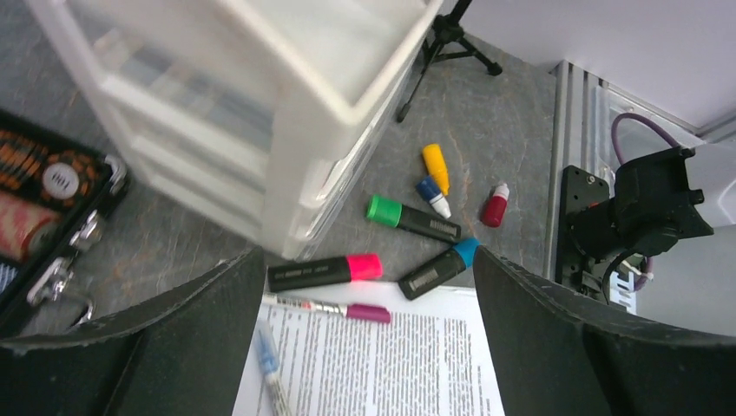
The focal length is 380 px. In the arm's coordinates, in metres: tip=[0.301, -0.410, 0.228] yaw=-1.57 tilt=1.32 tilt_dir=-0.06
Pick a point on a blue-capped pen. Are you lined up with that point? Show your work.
Blue-capped pen: at (266, 351)
Where the gripper would land if lowered straight down: (312, 326)
Error right in the picture ≈ -0.037 m
Error up in the picture ≈ -0.023 m
Picture right, in the arm's axes = (cos(yaw), sin(yaw)) = (cos(-1.57), sin(-1.57)) = (0.001, -1.000)
Picture up, in the arm's axes = (-sin(yaw), cos(yaw)) = (1.000, 0.001)
Move = error right × picture right + error up × picture up = -0.037 × (0.001, -1.000) + (-0.023) × (1.000, 0.001) = (-0.023, 0.037) m
New position = tip + move = (0.301, -0.410) + (-0.023, 0.037) = (0.278, -0.373) m
Length of the move = √((-0.023)² + 0.037²) = 0.044 m
Lined up (within 0.02 m)? 0.044 ≥ 0.02, so no
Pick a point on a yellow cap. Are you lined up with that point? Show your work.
Yellow cap: at (433, 152)
Where the gripper would land if lowered straight down: (312, 326)
Error right in the picture ≈ 0.125 m
Error up in the picture ≈ 0.196 m
Picture right, in the arm's axes = (cos(yaw), sin(yaw)) = (cos(-1.57), sin(-1.57)) = (0.001, -1.000)
Picture up, in the arm's axes = (-sin(yaw), cos(yaw)) = (1.000, 0.001)
Move = error right × picture right + error up × picture up = 0.125 × (0.001, -1.000) + 0.196 × (1.000, 0.001) = (0.196, -0.125) m
New position = tip + move = (0.301, -0.410) + (0.196, -0.125) = (0.497, -0.535) m
Length of the move = √(0.196² + (-0.125)²) = 0.232 m
Lined up (within 0.02 m)? 0.232 ≥ 0.02, so no
